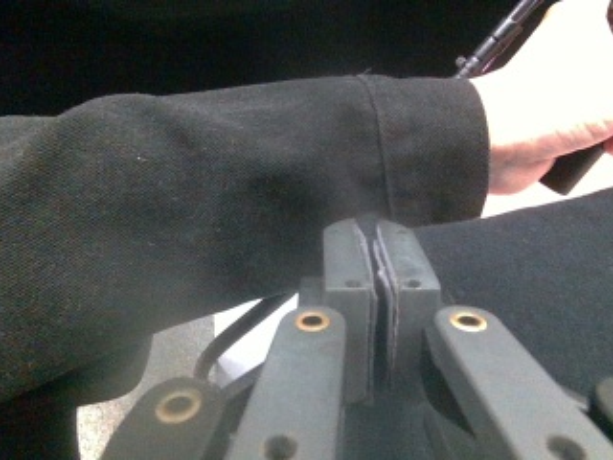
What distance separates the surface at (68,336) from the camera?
Approximately 14.4 centimetres.
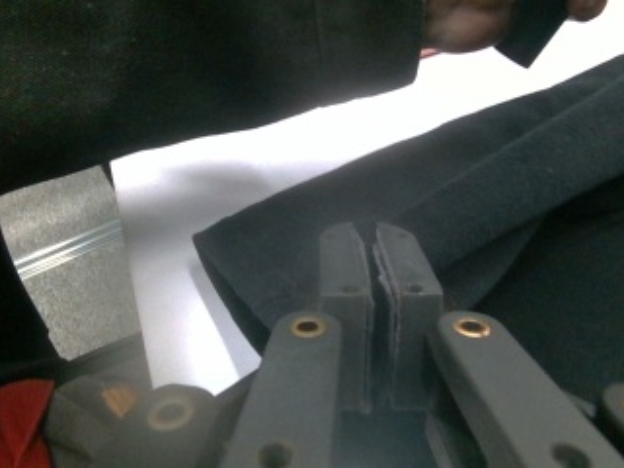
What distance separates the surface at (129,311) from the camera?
Approximately 109.4 centimetres.
